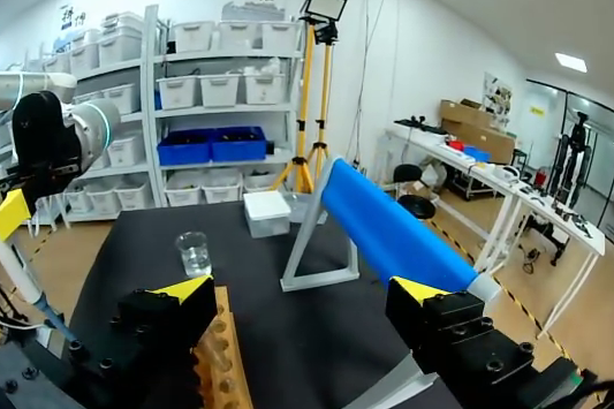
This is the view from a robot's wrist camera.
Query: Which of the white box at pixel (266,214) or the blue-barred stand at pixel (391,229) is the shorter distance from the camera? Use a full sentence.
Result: Comparing how far the white box at pixel (266,214) and the blue-barred stand at pixel (391,229) are from the camera, the nearer is the blue-barred stand.
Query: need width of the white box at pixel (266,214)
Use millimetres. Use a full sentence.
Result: From the image, the width of the white box at pixel (266,214) is estimated at 111 mm.
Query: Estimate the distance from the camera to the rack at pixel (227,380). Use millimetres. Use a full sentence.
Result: The rack at pixel (227,380) is at a depth of 208 mm.
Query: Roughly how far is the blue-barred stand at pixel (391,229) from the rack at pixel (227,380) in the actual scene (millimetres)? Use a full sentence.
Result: In the real scene, the blue-barred stand at pixel (391,229) and the rack at pixel (227,380) are separated by 249 mm, point to point.
